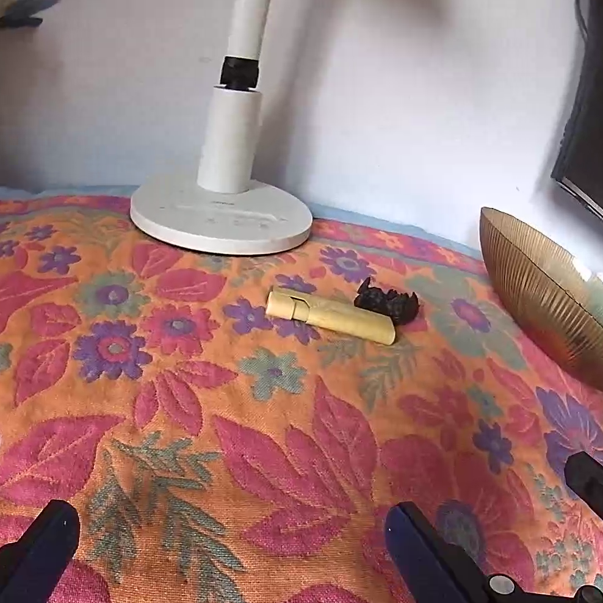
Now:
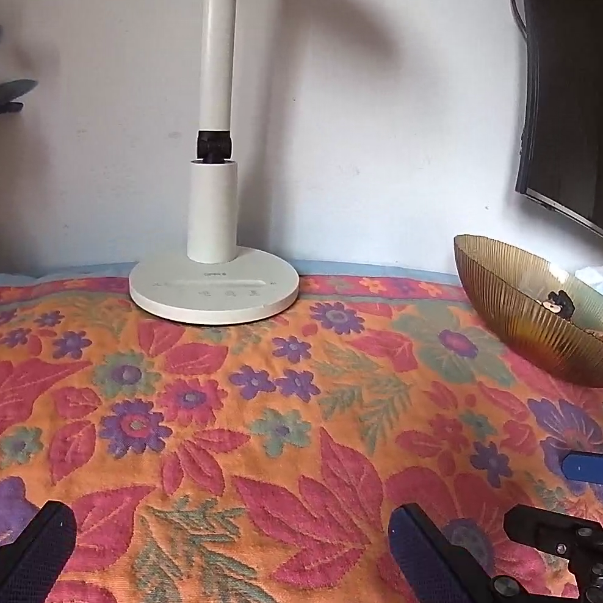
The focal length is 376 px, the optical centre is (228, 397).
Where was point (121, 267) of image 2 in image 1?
[124, 189]
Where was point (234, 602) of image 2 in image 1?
[195, 560]
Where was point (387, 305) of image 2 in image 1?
[402, 262]
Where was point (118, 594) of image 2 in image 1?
hidden
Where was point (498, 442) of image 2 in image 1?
[502, 424]
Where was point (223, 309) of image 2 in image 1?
[226, 238]
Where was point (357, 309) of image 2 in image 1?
[370, 260]
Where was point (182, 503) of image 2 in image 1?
[152, 440]
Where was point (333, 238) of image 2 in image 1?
[353, 188]
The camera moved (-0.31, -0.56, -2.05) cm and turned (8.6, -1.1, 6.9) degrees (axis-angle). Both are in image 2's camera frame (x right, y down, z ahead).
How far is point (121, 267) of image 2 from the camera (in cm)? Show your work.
In image 1: (124, 189)
Lens distortion: too large to triangulate
Depth: about 38.8 cm
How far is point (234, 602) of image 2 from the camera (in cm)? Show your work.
In image 1: (195, 560)
Lens distortion: too large to triangulate
Depth: about 13.0 cm
